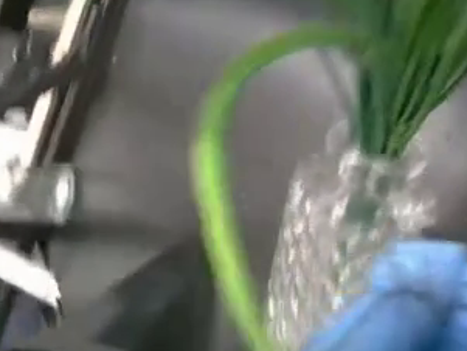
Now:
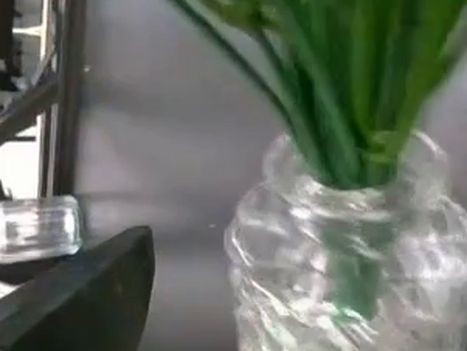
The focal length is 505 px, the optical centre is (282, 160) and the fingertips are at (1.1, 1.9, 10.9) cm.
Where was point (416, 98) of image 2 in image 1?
[427, 109]
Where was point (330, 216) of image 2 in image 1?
[359, 167]
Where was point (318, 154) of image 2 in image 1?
[362, 133]
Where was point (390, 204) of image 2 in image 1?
[393, 171]
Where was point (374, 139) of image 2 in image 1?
[398, 128]
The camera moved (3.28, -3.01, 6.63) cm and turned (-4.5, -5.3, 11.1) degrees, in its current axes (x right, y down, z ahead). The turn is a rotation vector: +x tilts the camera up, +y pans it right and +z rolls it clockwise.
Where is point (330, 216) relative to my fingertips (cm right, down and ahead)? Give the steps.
Same point in image 1: (359, 167)
Lens distortion: small
Without the rotation = (359, 167) rotated by (4.5, 5.3, -11.1) degrees = (404, 107)
Shift in y = 107 - 216 = -109 px
Pixels from centre = 107 - 160 = -53 px
Depth = (focal length * move down - pixels from centre * move ahead) / shift = (505 * (-3.01) - (-53) * 6.63) / (-109) = (-1520.05 - (-351.39)) / (-109) = -1168.66 / (-109) = 10.7 cm
Right of the camera = (x - centre x) * depth / focal length = (330 - 282) * 10.7 / 505 = 1.0 cm
Down from the camera = (y - centre y) * depth / focal length = (216 - 160) * 10.7 / 505 = 1.2 cm
From the fingertips = (right, down, depth) - fingertips = (1.0, 1.2, 10.7) - (1.1, 1.9, 10.9) = (-0.1, -0.7, -0.2) cm
Between the fingers? yes
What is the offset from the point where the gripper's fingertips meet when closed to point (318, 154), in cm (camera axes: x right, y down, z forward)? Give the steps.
Same point in image 1: (362, 133)
Lens distortion: small
Without the rotation = (362, 133) rotated by (4.5, 5.3, -11.1) degrees = (401, 72)
Shift in x = 401 - 318 = 83 px
Pixels from centre = 401 - 282 = 119 px
Depth = (focal length * move right - pixels from centre * move ahead) / shift = (505 * 3.28 - 119 * 6.63) / 83 = (1656.4 - 788.97) / 83 = 867.43 / 83 = 10.5 cm
Right of the camera = (x - centre x) * depth / focal length = (318 - 282) * 10.5 / 505 = 0.7 cm
Down from the camera = (y - centre y) * depth / focal length = (154 - 160) * 10.5 / 505 = -0.1 cm
From the fingertips = (right, down, depth) - fingertips = (0.7, -0.1, 10.5) - (1.1, 1.9, 10.9) = (-0.4, -2.0, -0.4) cm
Between the fingers? no
